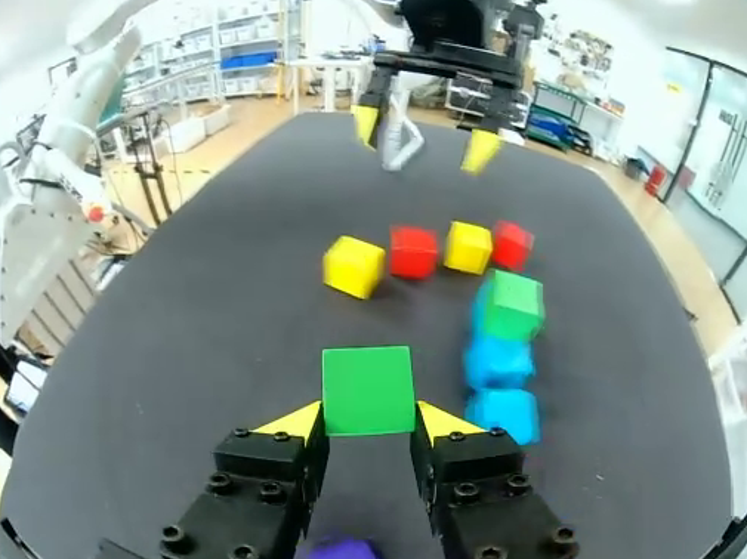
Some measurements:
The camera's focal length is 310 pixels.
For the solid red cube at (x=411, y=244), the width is 0.036 metres.
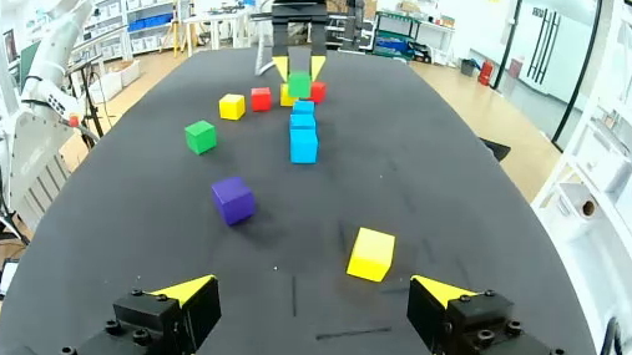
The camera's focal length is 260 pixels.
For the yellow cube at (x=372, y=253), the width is 0.032 metres.
